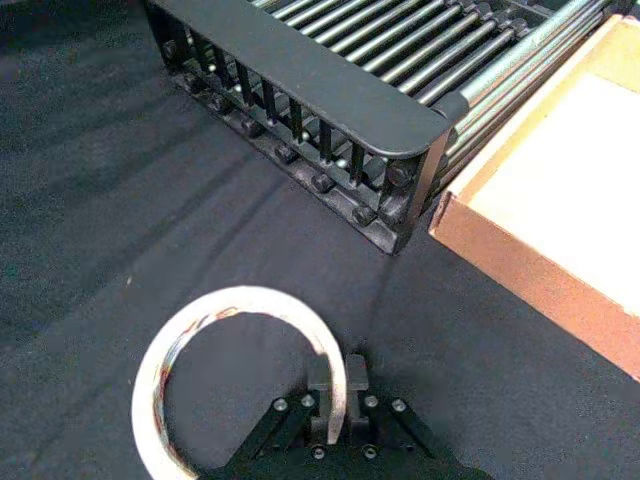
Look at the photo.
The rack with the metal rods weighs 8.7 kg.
camera to point [192, 352] distance pls
Reply in plain English.
Looks like 190 mm.
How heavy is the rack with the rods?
8.7 kg
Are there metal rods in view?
Yes, there is a row of shiny metal rods at the top.
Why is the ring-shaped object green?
It isn't green; the ring-shaped object is whitish.
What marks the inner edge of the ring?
It has reddish-brown streaks along its inner edge.
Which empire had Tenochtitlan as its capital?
The Aztec Empire
How far off is the spot at [240, 297] from whoever took this picture? Reply in plain English.
The spot at [240, 297] sits about 197 mm away.
